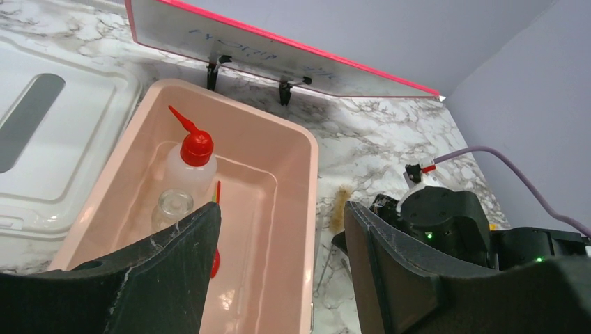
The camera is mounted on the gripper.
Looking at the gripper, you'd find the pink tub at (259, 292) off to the left in this shot.
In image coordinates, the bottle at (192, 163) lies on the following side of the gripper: left.
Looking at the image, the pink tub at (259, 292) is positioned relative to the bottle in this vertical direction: down.
